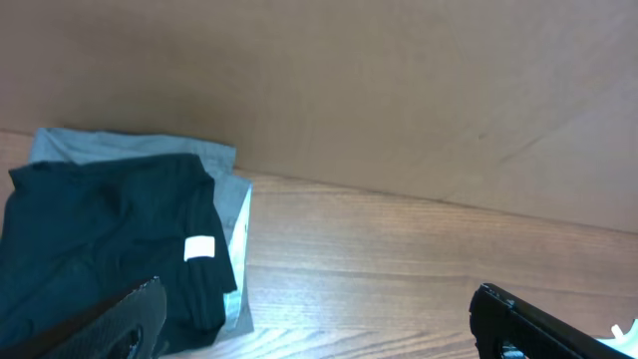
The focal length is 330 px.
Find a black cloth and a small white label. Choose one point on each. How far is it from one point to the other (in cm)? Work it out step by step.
Black cloth: pixel (103, 217), depth ≈ 35.5 cm
Small white label: pixel (200, 243), depth ≈ 38.4 cm
Gap in the image plane ≈ 10.4 cm
Depth gap = 38.4 - 35.5 = 2.9 cm
Distance = √(gap in the image plane² + depth gap²) = √(10.4² + 2.9²) = 10.8 cm
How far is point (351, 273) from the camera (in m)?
0.549
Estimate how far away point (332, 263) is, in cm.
54.4
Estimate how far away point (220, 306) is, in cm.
37.4
